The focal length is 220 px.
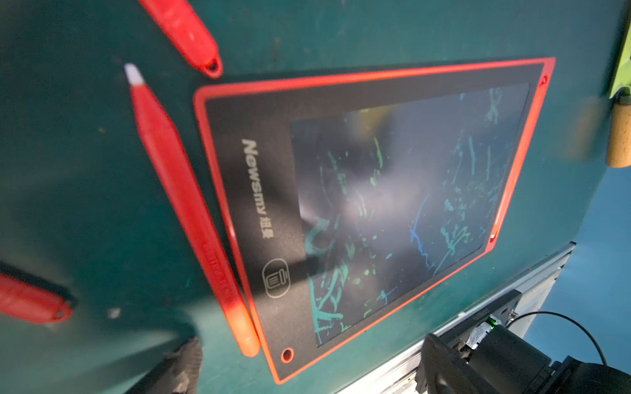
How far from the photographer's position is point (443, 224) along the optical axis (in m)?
0.15

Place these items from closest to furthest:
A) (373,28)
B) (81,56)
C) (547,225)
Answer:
(81,56), (373,28), (547,225)

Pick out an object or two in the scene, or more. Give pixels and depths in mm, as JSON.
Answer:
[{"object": "writing tablet", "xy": [375, 212], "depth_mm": 118}, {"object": "circled trash-bin icon", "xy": [276, 278], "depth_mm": 101}]

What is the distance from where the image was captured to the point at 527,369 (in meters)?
0.23

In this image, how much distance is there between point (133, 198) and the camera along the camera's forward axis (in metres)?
0.07

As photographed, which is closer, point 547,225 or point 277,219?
point 277,219

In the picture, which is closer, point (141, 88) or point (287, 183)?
point (141, 88)

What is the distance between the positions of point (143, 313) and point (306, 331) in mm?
78

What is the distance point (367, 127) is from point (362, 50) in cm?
2.7

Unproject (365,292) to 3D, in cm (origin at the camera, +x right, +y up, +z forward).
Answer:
(3.4, -4.6, 13.8)

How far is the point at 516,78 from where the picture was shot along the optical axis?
0.13 m

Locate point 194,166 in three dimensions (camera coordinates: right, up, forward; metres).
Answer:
(-0.037, 0.014, 0.070)

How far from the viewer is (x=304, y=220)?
9.8 cm

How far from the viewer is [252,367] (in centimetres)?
11.7

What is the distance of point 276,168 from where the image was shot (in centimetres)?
8.3

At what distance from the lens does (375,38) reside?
8.3 centimetres

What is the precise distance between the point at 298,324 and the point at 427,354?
61mm

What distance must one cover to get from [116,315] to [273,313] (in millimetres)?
60
